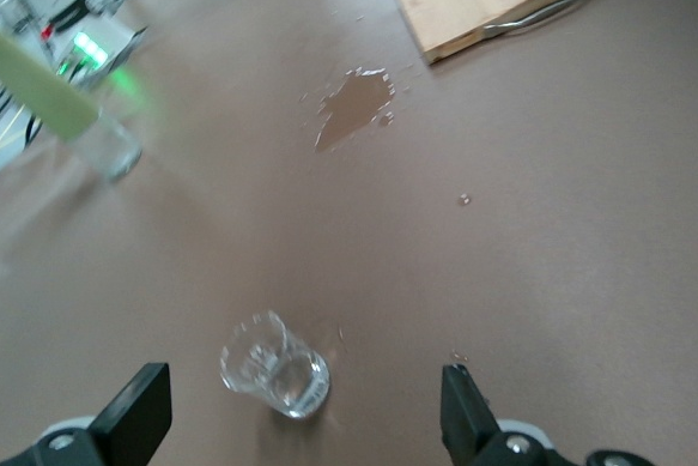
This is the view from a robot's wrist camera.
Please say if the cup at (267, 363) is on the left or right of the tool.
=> left
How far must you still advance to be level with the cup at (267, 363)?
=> around 0.163 m
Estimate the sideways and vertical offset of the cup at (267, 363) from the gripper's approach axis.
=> 0.040 m to the left, 0.072 m down
